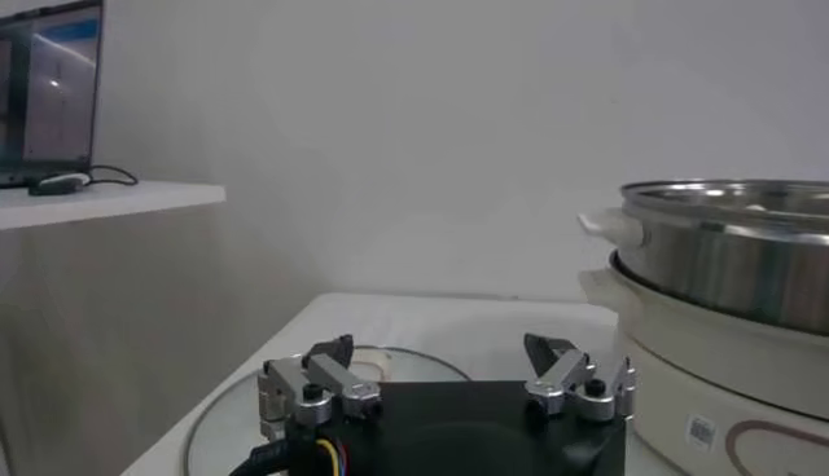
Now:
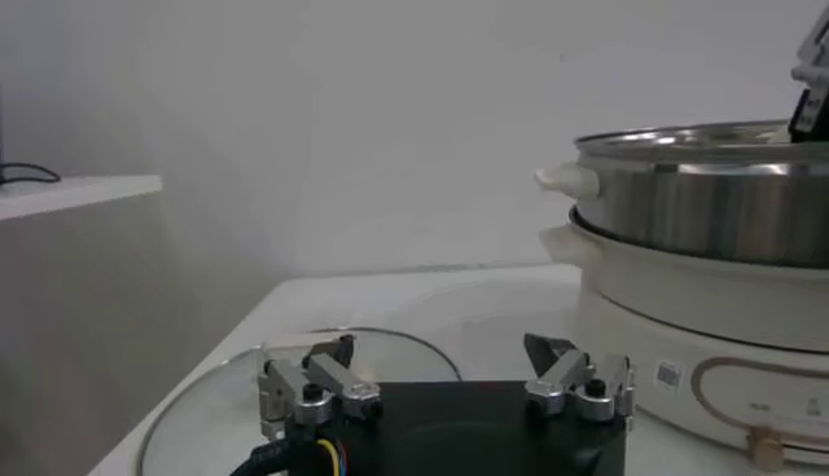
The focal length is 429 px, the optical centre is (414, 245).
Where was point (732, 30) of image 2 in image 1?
[794, 85]
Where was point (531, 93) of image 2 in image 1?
[580, 134]
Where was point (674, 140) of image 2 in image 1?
[722, 193]
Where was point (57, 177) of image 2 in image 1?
[135, 181]
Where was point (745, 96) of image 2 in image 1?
[805, 151]
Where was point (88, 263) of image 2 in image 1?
[146, 258]
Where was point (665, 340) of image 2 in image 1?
[700, 396]
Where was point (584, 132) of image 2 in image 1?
[631, 179]
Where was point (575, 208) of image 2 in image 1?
[616, 254]
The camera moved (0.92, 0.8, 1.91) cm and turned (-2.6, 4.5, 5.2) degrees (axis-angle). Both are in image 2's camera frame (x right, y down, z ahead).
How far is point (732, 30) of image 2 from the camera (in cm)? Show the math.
Same point in image 1: (794, 85)
Lens distortion: small
Corrected for the turn = (794, 85) rotated by (2.6, -4.5, -5.2) degrees = (728, 42)
Disparity in y = 42 - 30 = 12 px
Pixels from centre = 42 - 245 = -203 px
Depth = (focal length · move down - pixels from centre · move ahead) / disparity = (429 · 0.8 - (-203) · 1.91) / 12 = (343.2 - (-387.73)) / 12 = 730.93 / 12 = 60.9 cm
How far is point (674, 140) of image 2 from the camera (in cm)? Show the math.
Same point in image 1: (722, 193)
Lens distortion: small
Corrected for the turn = (722, 193) rotated by (2.6, -4.5, -5.2) degrees = (669, 151)
Disparity in y = 151 - 140 = 11 px
Pixels from centre = 151 - 245 = -94 px
Depth = (focal length · move down - pixels from centre · move ahead) / disparity = (429 · 0.8 - (-94) · 1.91) / 11 = (343.2 - (-179.54)) / 11 = 522.74 / 11 = 47.5 cm
